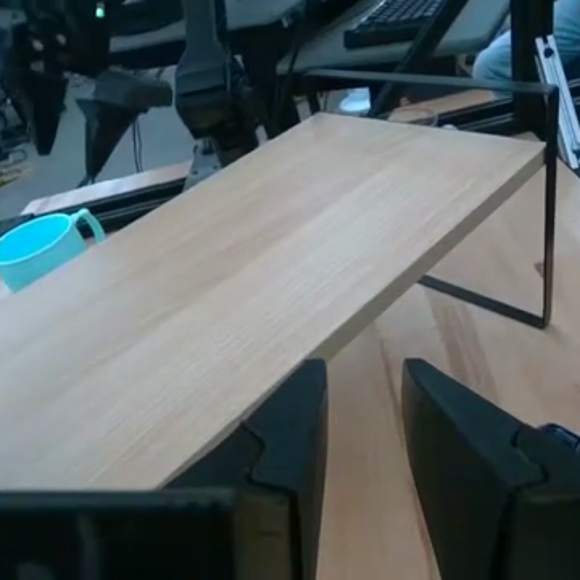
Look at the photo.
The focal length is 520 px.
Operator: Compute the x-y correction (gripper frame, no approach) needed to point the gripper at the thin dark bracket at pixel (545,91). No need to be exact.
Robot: 11 centimetres right; 6 centimetres up.
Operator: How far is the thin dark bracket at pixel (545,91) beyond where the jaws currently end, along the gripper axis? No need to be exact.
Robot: 20 centimetres.
